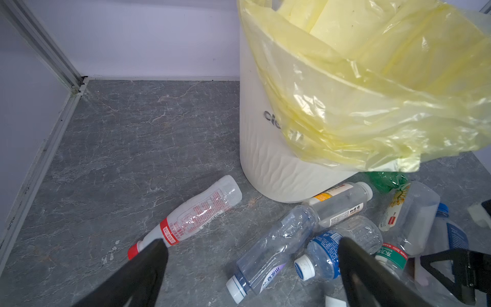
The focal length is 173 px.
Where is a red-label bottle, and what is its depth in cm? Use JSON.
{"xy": [202, 210], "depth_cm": 29.8}
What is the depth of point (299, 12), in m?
0.275
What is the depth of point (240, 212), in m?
0.358
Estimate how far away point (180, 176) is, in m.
0.381
